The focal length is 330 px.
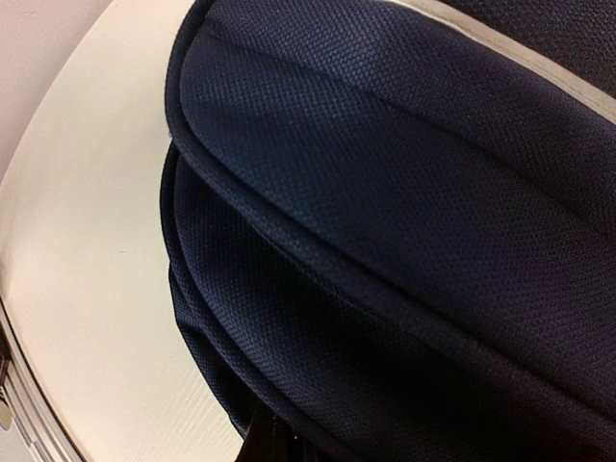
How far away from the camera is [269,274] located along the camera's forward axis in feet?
0.22

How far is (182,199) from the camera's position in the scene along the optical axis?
7.7 centimetres

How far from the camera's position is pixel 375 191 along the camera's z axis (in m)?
0.06

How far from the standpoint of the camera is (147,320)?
0.23 m

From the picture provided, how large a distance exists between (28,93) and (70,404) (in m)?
0.44

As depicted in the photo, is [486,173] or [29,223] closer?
[486,173]

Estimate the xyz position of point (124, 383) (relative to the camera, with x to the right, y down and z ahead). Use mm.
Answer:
(-146, 125, 228)

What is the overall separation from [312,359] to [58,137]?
0.43 m

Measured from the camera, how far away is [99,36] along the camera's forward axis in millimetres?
354

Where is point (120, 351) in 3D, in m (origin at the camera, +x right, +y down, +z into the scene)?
(-0.149, 0.099, 0.234)

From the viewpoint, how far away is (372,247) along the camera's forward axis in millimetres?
62

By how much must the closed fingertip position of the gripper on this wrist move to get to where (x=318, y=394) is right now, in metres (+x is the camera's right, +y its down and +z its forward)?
(0.001, -0.020, -0.035)

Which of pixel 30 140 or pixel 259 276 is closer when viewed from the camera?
pixel 259 276

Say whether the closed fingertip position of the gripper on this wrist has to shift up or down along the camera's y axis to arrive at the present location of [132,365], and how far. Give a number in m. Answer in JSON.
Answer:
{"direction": "down", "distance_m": 0.056}

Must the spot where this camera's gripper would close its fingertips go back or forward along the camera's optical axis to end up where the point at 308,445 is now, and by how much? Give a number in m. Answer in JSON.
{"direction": "back", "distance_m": 0.034}

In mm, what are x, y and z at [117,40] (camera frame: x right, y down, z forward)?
(-234, -244, 331)

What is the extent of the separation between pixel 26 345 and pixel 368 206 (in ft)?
1.41

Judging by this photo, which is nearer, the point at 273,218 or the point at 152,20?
the point at 273,218

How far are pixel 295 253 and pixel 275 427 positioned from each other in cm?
4.2

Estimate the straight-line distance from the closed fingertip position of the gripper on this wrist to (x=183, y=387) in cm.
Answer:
15.7

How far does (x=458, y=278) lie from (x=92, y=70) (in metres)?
0.46

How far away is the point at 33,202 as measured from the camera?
1.064ft

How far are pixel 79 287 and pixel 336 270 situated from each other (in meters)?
0.30

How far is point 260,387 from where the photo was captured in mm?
64

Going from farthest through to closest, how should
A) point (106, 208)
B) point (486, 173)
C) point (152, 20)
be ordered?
point (152, 20), point (106, 208), point (486, 173)

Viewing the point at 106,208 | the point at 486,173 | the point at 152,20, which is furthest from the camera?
the point at 152,20

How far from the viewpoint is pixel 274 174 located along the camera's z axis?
0.07 m
